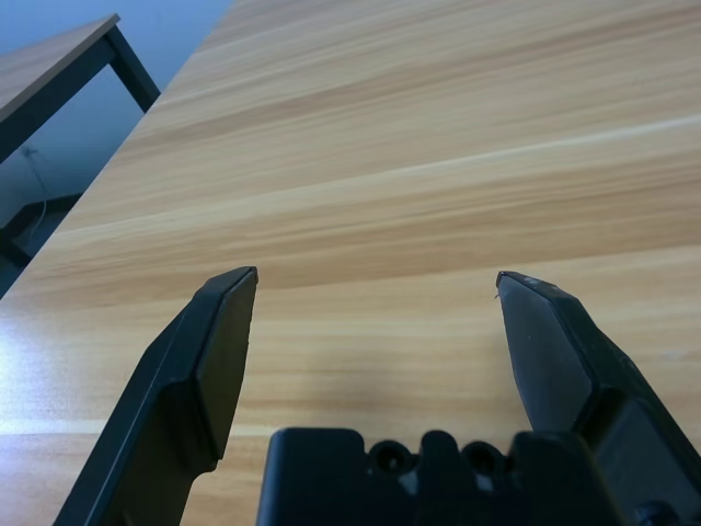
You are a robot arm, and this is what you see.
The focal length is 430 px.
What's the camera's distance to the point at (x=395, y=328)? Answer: roughly 192 millimetres
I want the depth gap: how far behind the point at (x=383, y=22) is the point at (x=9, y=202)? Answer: roughly 1637 millimetres
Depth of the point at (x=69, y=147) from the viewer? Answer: roughly 1856 millimetres
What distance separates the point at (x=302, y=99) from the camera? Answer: roughly 384 millimetres
